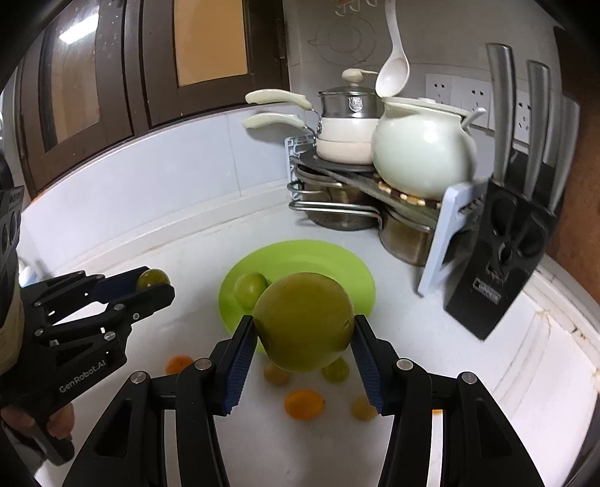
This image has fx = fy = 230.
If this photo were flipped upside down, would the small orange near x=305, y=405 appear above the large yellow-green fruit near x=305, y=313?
yes
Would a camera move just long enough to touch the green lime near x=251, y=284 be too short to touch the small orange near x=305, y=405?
no
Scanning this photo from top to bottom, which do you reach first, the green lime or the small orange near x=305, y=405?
the green lime
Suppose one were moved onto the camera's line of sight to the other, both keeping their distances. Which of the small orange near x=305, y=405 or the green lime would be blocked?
the green lime
